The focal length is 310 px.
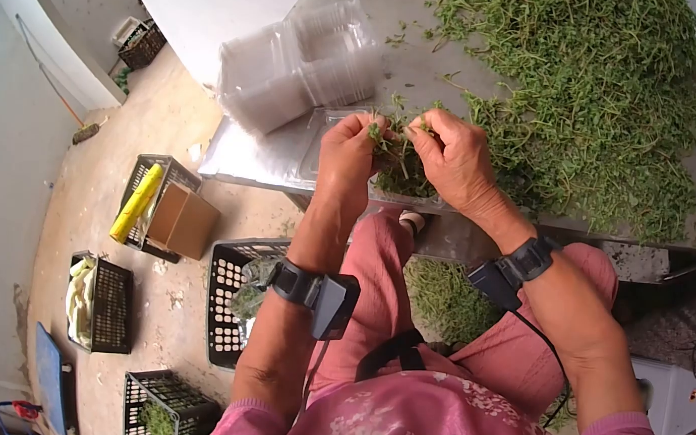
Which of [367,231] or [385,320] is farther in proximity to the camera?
[367,231]

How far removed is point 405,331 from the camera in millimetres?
503

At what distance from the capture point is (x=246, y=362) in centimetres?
29.6

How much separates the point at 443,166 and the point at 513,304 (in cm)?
16.9

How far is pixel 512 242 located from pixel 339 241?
17.3cm

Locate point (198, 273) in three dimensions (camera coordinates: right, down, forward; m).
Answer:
(-0.735, 0.269, 1.365)

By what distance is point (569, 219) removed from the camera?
1.135ft

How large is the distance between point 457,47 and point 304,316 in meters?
0.513

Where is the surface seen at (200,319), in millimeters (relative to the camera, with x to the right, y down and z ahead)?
(-697, 464, 1269)

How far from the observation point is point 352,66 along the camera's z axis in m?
0.387

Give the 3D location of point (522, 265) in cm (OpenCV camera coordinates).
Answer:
(16.8, 4.9, 26.6)

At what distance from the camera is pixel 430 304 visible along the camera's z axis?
3.540 feet

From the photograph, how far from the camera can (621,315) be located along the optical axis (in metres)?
0.784

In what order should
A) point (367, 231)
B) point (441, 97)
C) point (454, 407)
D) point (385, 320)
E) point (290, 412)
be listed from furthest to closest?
point (367, 231)
point (385, 320)
point (441, 97)
point (290, 412)
point (454, 407)

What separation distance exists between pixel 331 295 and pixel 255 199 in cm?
118.9

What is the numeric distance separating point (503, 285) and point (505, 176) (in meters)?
0.164

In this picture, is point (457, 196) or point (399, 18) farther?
point (399, 18)

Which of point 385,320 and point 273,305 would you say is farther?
point 385,320

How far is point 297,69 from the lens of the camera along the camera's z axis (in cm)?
36.8

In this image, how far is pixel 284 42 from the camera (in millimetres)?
396

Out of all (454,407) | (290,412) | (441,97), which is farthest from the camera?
(441,97)

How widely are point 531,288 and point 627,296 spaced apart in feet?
3.288

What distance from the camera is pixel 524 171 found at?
0.378m
